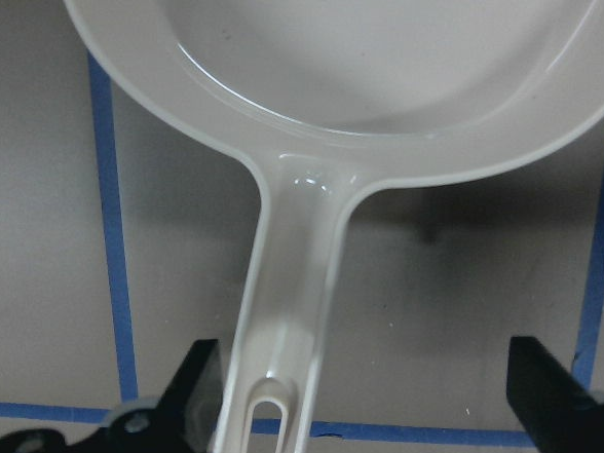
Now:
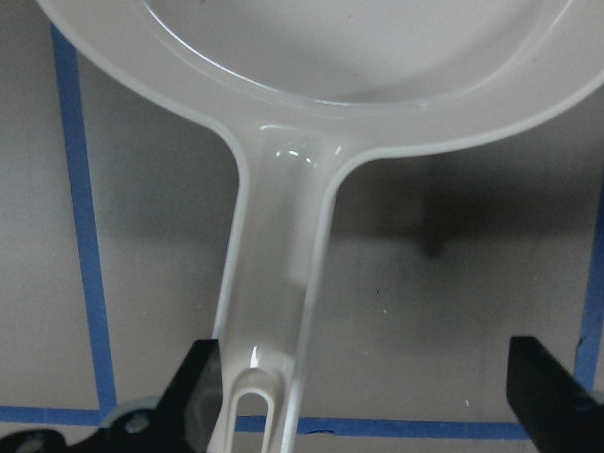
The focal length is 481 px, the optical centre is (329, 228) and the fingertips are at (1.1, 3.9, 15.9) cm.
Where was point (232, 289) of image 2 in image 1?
[254, 305]
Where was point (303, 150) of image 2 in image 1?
[319, 179]
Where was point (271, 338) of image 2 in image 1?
[286, 351]
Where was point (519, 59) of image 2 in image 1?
[520, 95]
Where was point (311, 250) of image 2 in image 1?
[325, 272]
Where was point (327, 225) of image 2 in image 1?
[340, 250]
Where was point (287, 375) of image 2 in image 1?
[300, 384]
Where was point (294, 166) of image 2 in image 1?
[310, 193]
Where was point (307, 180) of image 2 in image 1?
[322, 206]
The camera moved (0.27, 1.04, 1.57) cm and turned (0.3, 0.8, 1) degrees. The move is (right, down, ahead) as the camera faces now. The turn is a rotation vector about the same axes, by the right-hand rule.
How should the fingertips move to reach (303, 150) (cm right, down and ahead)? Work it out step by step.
Match in image 1: (319, 179)
Lens distortion: small
Corrected for the turn = (319, 179) rotated by (-0.3, -0.8, -1) degrees = (311, 182)
Shift in y = 182 - 150 = 32 px
Pixels from centre = 182 - 228 = -46 px
Depth = (focal length * move down - pixels from centre * move ahead) / shift = (481 * 1.04 - (-46) * 1.57) / 32 = (500.24 - (-72.22)) / 32 = 572.46 / 32 = 17.9 cm
Right of the camera = (x - centre x) * depth / focal length = (303 - 329) * 17.9 / 481 = -1.0 cm
Down from the camera = (y - centre y) * depth / focal length = (150 - 228) * 17.9 / 481 = -2.9 cm
Offset = (right, down, depth) - fingertips = (-1.0, -2.9, 17.9) - (1.1, 3.9, 15.9) = (-2.1, -6.8, 2.0) cm
Between the fingers? no
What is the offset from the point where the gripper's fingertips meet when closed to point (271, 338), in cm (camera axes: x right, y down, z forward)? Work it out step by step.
Match in image 1: (286, 351)
Lens distortion: small
Corrected for the turn = (286, 351) rotated by (-0.3, -0.8, -1) degrees = (281, 355)
Shift in y = 355 - 338 = 17 px
Pixels from centre = 355 - 228 = 127 px
Depth = (focal length * move down - pixels from centre * move ahead) / shift = (481 * 1.04 - 127 * 1.57) / 17 = (500.24 - 199.39) / 17 = 300.85 / 17 = 17.7 cm
Right of the camera = (x - centre x) * depth / focal length = (271 - 329) * 17.7 / 481 = -2.1 cm
Down from the camera = (y - centre y) * depth / focal length = (338 - 228) * 17.7 / 481 = 4.0 cm
Offset = (right, down, depth) - fingertips = (-2.1, 4.0, 17.7) - (1.1, 3.9, 15.9) = (-3.2, 0.1, 1.8) cm
Between the fingers? no
